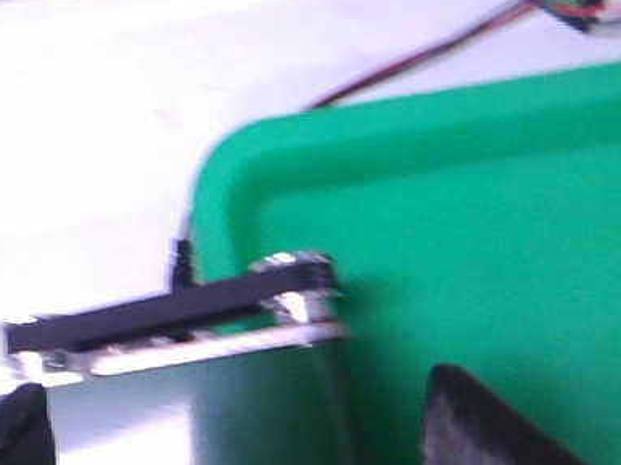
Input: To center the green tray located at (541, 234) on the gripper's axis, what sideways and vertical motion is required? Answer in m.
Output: right 0.115 meters and down 0.042 meters
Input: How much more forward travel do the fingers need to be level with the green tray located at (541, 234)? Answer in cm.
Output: approx. 18.8 centimeters
